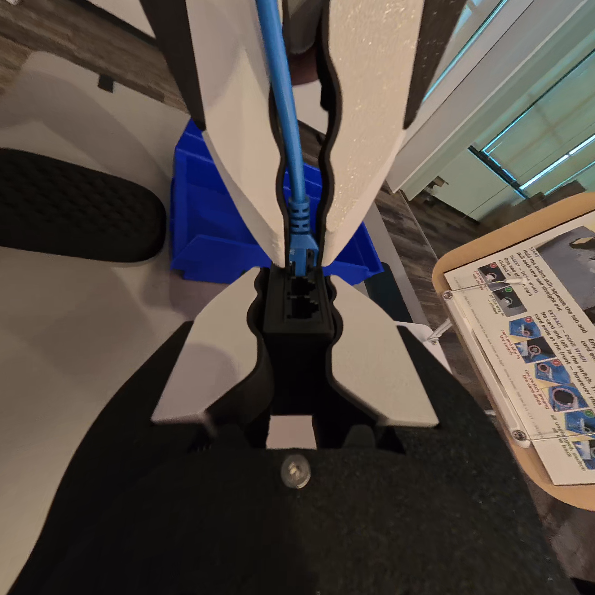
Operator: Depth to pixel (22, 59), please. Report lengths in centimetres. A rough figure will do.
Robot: 125 centimetres
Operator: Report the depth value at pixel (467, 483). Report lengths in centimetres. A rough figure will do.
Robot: 5 centimetres
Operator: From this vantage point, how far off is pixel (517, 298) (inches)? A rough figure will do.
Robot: 13 inches
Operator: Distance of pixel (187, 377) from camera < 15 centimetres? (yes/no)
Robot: Yes
